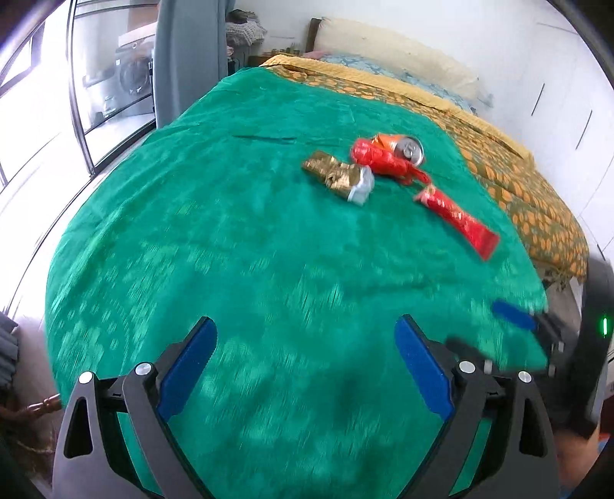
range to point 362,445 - 10.8 centimeters
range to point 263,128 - 34.1 centimeters
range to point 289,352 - 14.2 centimeters
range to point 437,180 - 34.2 centimeters
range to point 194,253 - 17.8 centimeters
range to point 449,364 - 6.8 centimeters
